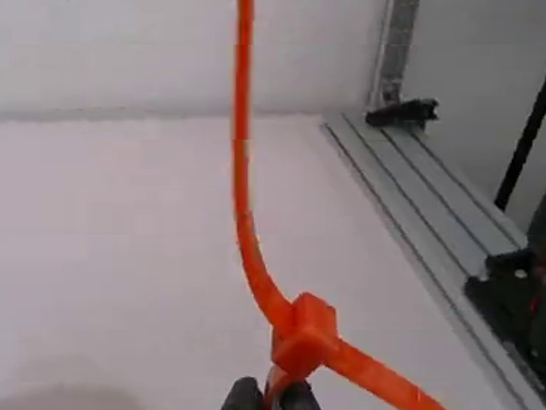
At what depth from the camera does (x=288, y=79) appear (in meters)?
0.892

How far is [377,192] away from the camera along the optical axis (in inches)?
28.02

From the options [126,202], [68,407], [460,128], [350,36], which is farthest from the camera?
[460,128]

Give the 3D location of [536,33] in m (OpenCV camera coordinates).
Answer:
(0.400, -0.261, 0.874)

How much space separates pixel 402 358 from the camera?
511mm

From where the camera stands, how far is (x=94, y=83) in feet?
2.739

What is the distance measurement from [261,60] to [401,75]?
0.211 meters

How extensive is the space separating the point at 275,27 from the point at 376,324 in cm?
48.4

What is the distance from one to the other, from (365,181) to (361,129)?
12.6 cm

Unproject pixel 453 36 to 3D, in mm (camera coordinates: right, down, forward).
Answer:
(267, -250, 854)

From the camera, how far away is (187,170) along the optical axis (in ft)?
2.464

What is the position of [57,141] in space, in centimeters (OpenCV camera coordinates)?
(-29.6, -8.7, 78.8)

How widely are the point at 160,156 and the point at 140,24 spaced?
7.57 inches

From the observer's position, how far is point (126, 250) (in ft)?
1.977

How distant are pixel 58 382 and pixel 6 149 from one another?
412mm

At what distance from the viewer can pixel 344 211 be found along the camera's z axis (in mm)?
703

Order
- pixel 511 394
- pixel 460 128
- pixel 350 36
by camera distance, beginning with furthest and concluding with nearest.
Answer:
pixel 460 128, pixel 350 36, pixel 511 394

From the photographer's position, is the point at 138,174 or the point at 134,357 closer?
the point at 134,357

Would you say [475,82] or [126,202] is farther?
[475,82]

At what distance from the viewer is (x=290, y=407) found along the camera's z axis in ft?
0.256

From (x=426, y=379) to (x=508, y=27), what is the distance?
23.50 inches

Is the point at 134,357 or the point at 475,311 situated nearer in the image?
the point at 134,357

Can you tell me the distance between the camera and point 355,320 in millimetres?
547
